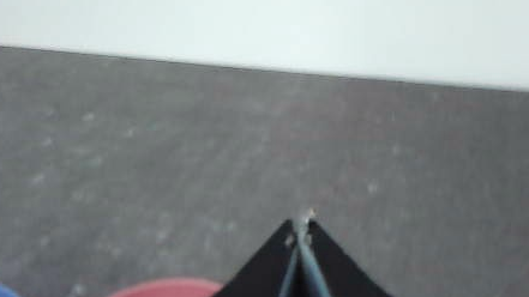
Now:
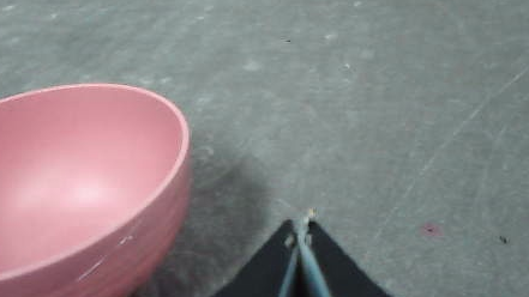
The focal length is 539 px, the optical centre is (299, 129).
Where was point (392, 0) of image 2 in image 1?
[427, 149]
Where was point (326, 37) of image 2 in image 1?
[369, 189]
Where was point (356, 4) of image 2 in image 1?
[395, 150]
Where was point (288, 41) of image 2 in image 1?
[336, 190]
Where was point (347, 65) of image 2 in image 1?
[387, 226]
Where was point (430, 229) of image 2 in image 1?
out of view
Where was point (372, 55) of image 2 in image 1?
[409, 217]
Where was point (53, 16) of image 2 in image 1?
[129, 133]
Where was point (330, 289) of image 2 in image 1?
on the gripper
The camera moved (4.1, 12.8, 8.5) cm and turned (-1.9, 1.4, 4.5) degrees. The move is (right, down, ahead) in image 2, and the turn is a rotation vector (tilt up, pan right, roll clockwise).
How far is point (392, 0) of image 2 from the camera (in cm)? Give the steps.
Match in image 1: (427, 149)
Lens distortion: small
With the camera's turn undone = (427, 149) rotated by (1.9, -1.4, -4.5) degrees = (414, 122)
Parallax in y = 122 - 0 = 122 px
Pixels from centre = 122 - 129 = -7 px
Depth = (focal length * move down - pixels from centre * move ahead) / parallax = (539 * 12.8 - (-7) * 8.5) / 122 = (6899.2 - (-59.5)) / 122 = 6958.7 / 122 = 57.0 cm
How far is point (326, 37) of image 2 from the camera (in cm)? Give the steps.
Match in image 1: (369, 189)
Lens distortion: small
With the camera's turn undone = (369, 189) rotated by (1.9, -1.4, -4.5) degrees = (359, 166)
Parallax in y = 166 - 37 = 129 px
Pixels from centre = 166 - 129 = 37 px
Depth = (focal length * move down - pixels from centre * move ahead) / parallax = (539 * 12.8 - 37 * 8.5) / 129 = (6899.2 - 314.5) / 129 = 6584.7 / 129 = 51.0 cm
